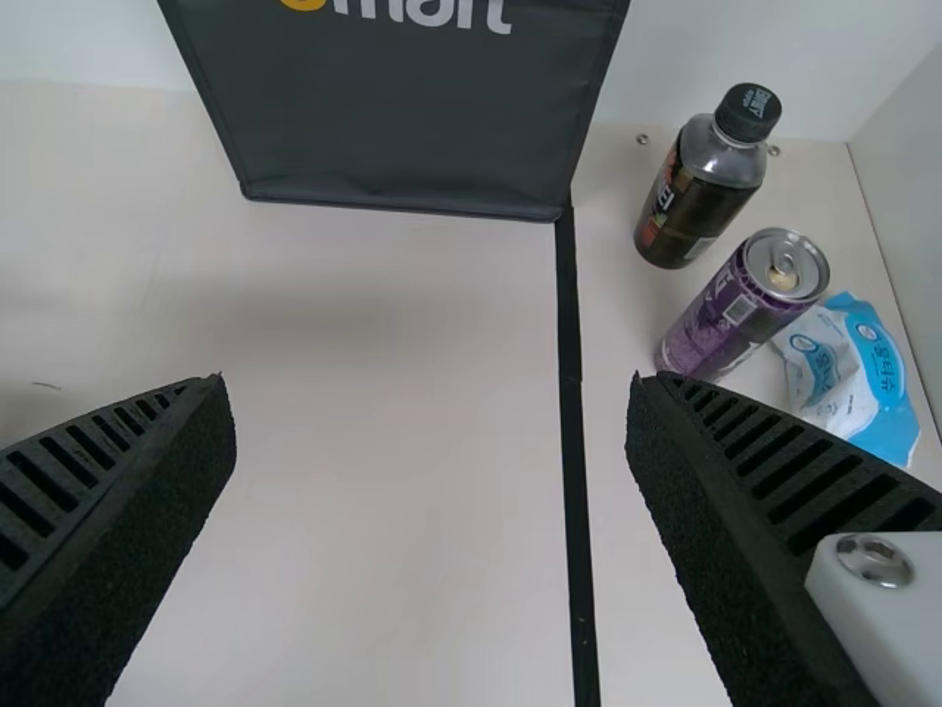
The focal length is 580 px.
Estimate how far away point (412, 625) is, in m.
0.390
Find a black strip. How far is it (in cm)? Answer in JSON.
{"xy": [567, 283], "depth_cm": 51.7}
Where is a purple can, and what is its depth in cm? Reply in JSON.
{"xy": [776, 273], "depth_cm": 35.4}
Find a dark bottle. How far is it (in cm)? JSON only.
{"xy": [711, 173], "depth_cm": 42.3}
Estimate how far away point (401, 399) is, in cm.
45.8
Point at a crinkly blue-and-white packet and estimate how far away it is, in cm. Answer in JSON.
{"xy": [845, 371], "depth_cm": 42.3}
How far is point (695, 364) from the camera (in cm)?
43.8
